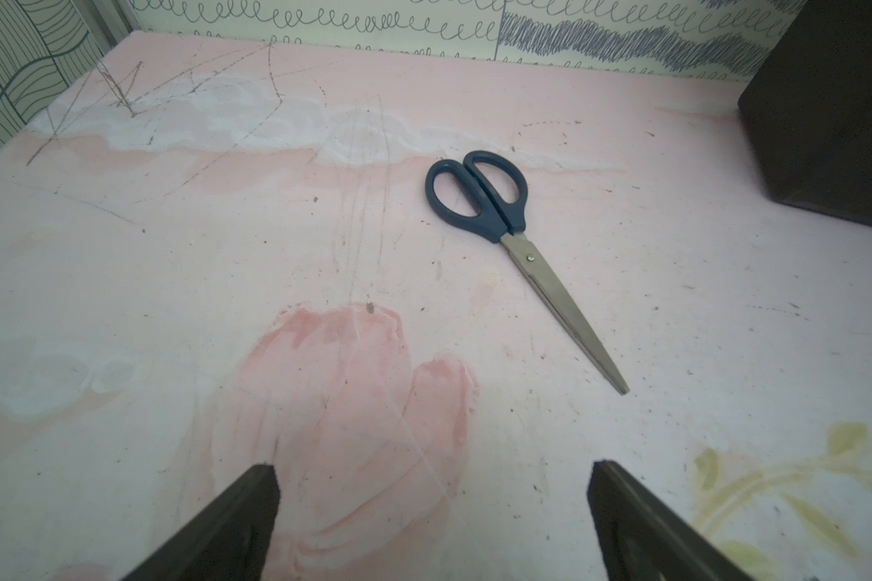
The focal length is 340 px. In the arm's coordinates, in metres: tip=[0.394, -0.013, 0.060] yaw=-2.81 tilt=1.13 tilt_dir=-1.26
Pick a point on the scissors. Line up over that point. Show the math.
Scissors: pixel (523, 259)
Going straight down, the gripper lands at: (429, 507)
Gap right in the picture ≈ 0.054 m
Gap up in the picture ≈ 0.117 m
Picture right, in the arm's axes = (cos(yaw), sin(yaw)) = (cos(-2.81), sin(-2.81)) = (-0.946, -0.326)
Picture up, in the arm's axes = (-sin(yaw), cos(yaw)) = (0.326, -0.946)
Move = gap right × picture right + gap up × picture up = 0.054 × (-0.946, -0.326) + 0.117 × (0.326, -0.946) = (-0.013, -0.128) m
Target = tip + move = (0.394, -0.013) + (-0.013, -0.128) = (0.381, -0.141) m
Length of the move = √((-0.013)² + (-0.128)²) = 0.129 m
Lined up before the move (within 0.02 m)? 0.129 ≥ 0.02, so no
